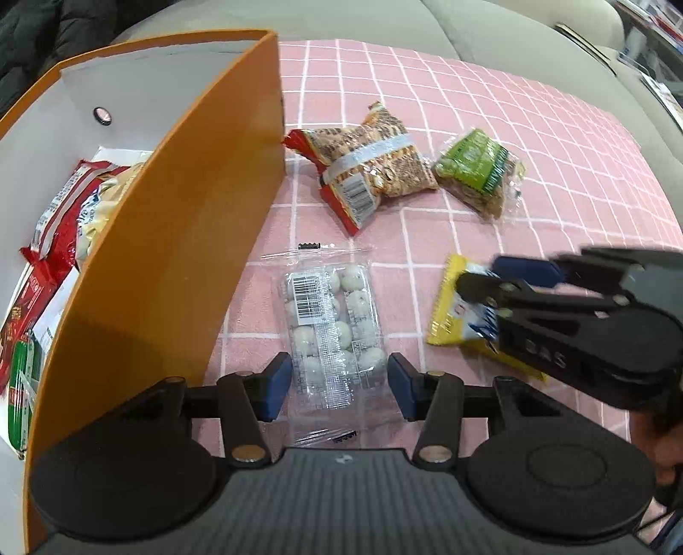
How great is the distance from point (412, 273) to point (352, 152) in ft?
0.28

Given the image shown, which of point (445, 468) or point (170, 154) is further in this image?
point (170, 154)

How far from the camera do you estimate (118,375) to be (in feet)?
0.27

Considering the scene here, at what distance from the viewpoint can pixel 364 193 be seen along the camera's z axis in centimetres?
18.8

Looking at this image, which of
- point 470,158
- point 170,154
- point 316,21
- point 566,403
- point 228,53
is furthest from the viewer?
point 316,21

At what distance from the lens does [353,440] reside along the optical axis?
0.521 ft

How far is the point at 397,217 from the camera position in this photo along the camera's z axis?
0.717ft

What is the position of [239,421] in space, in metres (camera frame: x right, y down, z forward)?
(-0.026, 0.034, 0.073)

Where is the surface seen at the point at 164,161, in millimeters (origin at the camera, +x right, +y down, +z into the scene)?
(-58, -40, 86)

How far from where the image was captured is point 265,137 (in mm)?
162

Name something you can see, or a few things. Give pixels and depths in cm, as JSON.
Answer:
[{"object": "green packet", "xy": [477, 170], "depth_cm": 20.8}, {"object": "pink checked cloth", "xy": [533, 141], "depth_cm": 28.3}, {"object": "orange box", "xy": [170, 238], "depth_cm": 10.2}]

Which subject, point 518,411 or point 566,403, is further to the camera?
point 566,403

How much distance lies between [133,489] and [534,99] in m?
0.53

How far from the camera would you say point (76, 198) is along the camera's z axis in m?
0.18

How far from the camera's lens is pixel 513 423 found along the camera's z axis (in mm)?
63

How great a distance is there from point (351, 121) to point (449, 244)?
0.461 feet

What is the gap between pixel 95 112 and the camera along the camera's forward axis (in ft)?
0.60

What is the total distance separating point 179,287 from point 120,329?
0.04 m
